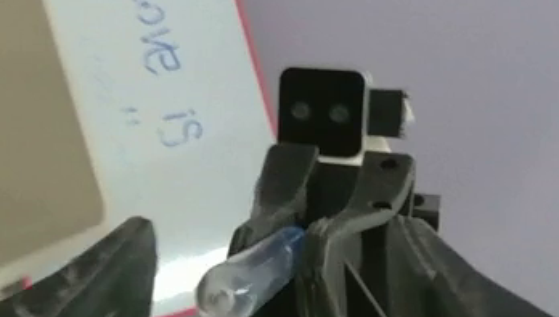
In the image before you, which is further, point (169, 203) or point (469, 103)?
point (469, 103)

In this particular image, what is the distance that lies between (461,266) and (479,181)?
0.734 metres

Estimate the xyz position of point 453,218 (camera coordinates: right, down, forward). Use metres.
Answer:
(0.207, 0.070, 0.820)

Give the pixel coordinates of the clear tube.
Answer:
(252,274)

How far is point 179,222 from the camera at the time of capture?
2.385ft

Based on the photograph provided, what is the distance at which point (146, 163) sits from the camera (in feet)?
2.384

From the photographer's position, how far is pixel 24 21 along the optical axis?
22.66 inches

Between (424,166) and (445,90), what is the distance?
94 mm

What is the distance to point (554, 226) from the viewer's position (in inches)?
31.20

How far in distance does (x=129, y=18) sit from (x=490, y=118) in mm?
429

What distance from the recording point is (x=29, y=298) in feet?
0.324

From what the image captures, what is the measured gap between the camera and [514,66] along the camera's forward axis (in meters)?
0.810

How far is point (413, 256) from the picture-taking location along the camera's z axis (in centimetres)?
11.8

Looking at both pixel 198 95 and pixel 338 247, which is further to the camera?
pixel 198 95

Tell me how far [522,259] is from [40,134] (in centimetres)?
54.5

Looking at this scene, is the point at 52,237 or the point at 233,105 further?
the point at 233,105

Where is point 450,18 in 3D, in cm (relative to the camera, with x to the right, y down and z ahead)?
(20.7, -16.9, 82.9)

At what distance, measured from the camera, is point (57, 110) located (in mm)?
578
